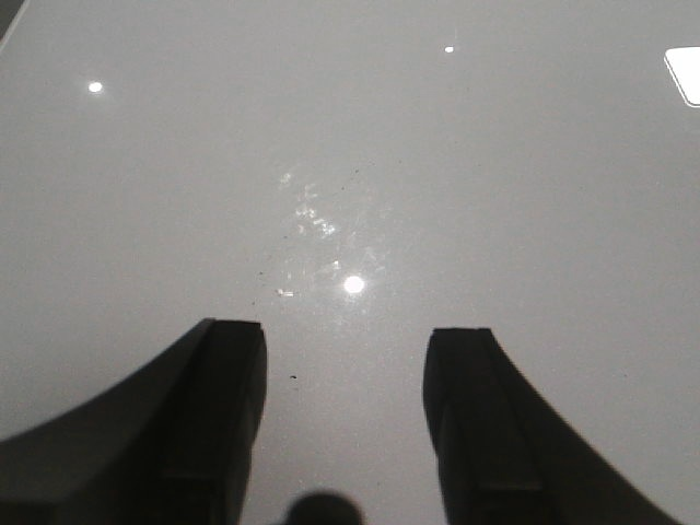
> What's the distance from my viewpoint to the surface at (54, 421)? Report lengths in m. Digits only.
0.076
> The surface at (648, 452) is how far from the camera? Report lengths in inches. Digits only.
9.9
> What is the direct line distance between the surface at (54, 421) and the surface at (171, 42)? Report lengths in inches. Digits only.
18.6
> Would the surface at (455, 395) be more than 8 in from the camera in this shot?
no
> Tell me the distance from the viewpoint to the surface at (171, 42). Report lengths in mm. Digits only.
486
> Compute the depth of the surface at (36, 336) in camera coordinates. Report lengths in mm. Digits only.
317
